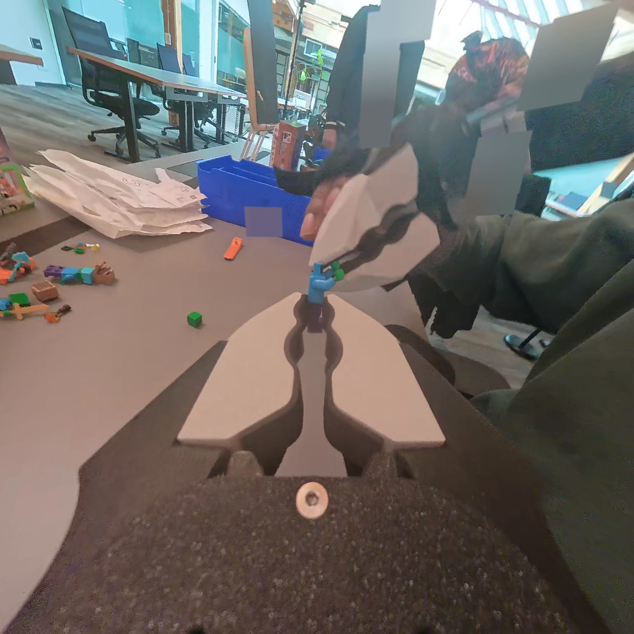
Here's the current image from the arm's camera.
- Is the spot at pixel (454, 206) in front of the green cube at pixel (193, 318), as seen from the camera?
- yes
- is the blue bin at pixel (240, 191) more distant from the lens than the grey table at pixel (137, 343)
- yes
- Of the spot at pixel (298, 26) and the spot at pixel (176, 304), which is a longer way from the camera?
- the spot at pixel (298, 26)
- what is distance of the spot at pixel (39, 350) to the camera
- 0.248 metres
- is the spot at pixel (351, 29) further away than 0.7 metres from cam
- yes
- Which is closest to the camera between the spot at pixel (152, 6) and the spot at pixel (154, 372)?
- the spot at pixel (154, 372)
